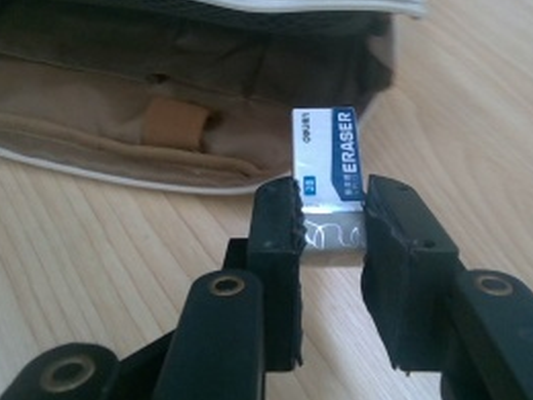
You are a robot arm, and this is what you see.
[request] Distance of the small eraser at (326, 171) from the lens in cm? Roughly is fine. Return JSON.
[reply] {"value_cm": 10}
